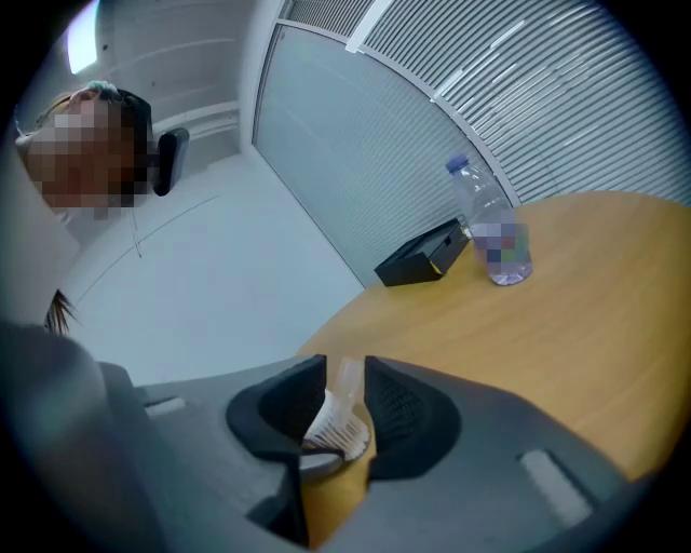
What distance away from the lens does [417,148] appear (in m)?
0.529

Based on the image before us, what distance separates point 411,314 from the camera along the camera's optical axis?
1.059ft

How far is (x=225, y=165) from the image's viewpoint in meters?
1.324

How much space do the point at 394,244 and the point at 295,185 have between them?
36.65 inches

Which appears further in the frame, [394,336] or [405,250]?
[405,250]

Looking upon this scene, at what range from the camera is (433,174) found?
1.812 ft

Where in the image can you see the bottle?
[498,239]

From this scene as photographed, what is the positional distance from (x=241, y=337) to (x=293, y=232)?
96.7 centimetres

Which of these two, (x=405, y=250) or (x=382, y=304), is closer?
(x=382, y=304)

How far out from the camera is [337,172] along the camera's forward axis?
0.864m

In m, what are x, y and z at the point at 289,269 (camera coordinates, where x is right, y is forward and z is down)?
(-0.467, 1.308, -0.038)

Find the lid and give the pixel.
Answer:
[340, 422]

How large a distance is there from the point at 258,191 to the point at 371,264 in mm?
1311

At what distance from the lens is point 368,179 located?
2.517 feet

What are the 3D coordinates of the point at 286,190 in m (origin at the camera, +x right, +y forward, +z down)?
(-0.519, 1.284, -0.727)

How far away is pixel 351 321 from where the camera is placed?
53.0 centimetres

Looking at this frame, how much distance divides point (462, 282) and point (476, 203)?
0.574 feet

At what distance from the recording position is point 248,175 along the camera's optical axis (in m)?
1.401

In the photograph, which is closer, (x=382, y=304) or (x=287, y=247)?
(x=382, y=304)
